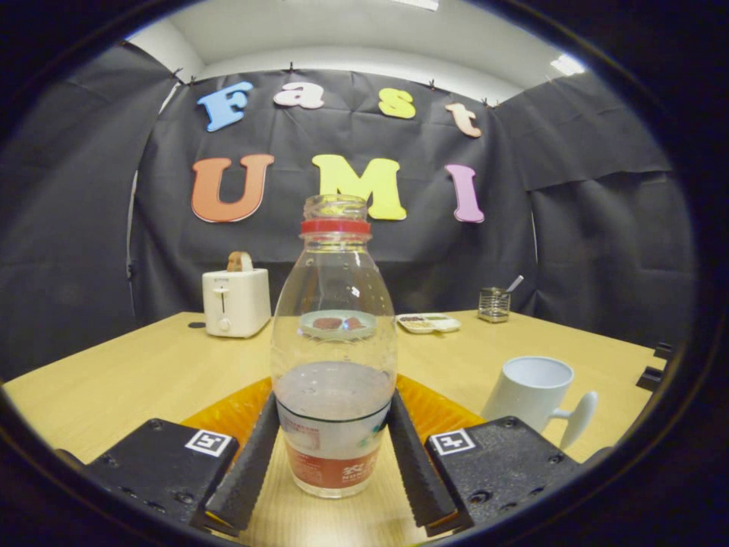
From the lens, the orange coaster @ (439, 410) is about 4 inches away.
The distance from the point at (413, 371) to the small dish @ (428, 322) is 11 inches.
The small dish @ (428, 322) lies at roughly 24 inches from the camera.
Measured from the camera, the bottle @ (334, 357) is 4 inches away.
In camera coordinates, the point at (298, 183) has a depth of 32 inches.
